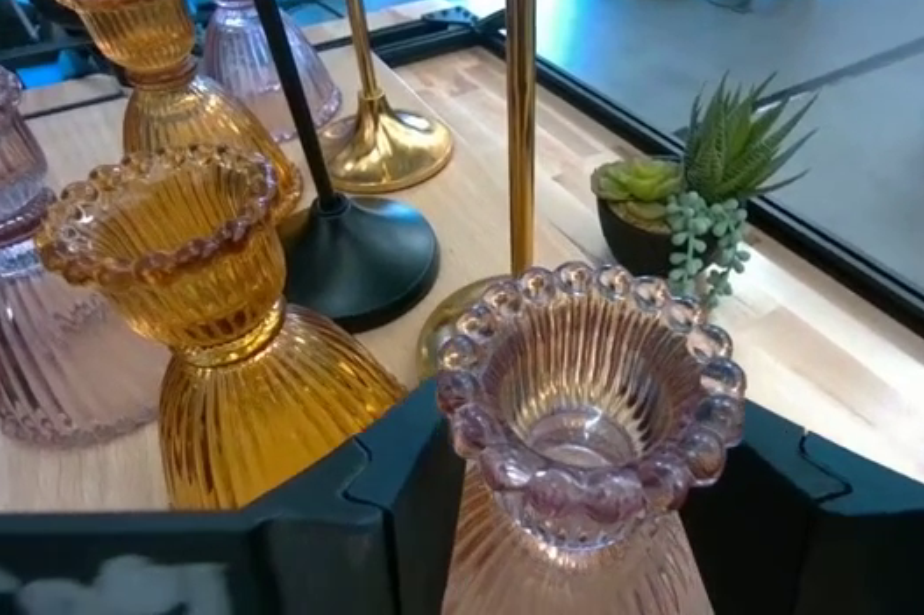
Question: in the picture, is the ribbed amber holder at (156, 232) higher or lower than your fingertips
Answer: higher

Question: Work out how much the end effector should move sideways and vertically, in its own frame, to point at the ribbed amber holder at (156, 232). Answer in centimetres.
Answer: left by 7.8 and up by 3.0

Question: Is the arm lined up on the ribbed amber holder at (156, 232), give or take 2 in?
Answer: no

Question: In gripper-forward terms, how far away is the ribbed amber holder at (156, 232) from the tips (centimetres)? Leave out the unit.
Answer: 0.7

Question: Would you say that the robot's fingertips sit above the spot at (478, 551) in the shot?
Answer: yes

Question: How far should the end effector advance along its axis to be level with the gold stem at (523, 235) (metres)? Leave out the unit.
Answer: 0.048

